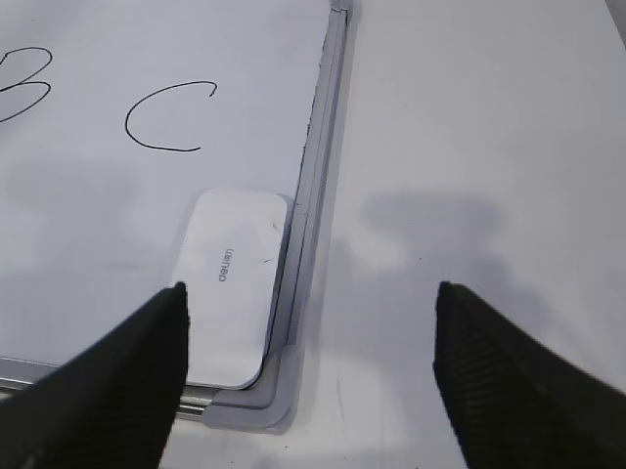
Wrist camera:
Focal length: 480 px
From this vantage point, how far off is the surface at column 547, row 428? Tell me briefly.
2.8 in from the camera.
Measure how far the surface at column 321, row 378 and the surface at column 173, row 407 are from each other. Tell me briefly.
Estimated: 8.3 in.
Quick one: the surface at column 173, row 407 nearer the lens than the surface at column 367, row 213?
yes
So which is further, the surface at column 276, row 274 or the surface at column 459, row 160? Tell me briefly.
The surface at column 459, row 160 is farther.
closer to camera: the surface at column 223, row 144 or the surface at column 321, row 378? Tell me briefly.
The surface at column 321, row 378, I think.
